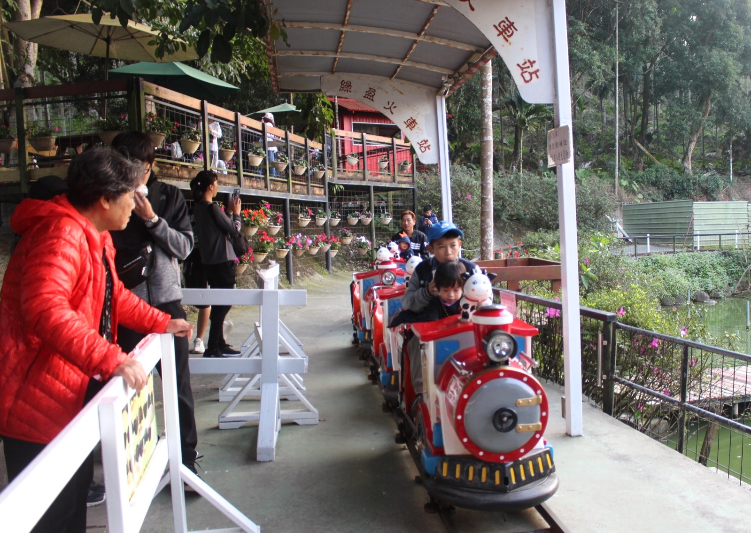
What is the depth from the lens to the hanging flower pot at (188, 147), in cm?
806.2
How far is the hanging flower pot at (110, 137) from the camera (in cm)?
700.4
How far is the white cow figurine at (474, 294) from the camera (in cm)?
282.1
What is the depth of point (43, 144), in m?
7.465
